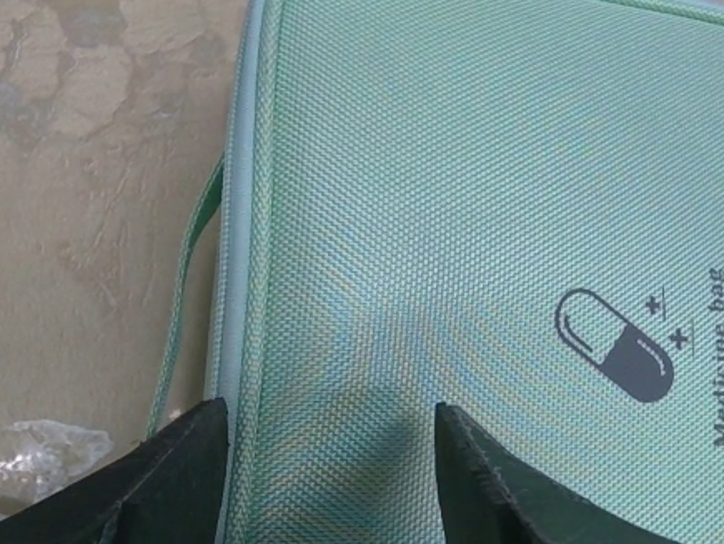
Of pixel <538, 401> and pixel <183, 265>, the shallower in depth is pixel <538, 401>.
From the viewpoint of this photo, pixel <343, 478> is 15 centimetres away.
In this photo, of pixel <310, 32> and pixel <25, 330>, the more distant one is pixel <25, 330>.
